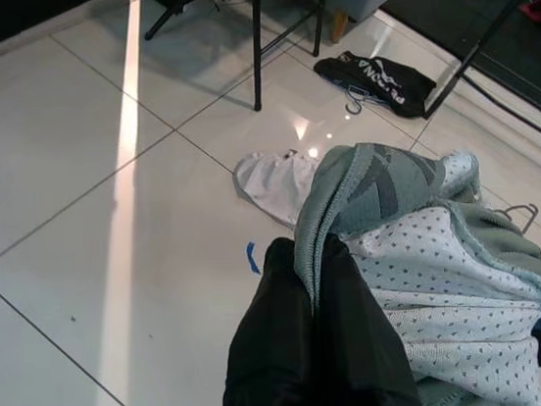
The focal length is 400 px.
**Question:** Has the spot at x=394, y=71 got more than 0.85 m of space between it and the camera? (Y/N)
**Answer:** Y

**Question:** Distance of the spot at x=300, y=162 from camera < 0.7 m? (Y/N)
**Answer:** N

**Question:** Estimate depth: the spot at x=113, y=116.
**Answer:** 1.05 m

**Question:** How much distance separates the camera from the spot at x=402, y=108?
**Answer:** 1.40 m

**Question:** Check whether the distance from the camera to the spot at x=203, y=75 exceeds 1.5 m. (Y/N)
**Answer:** N

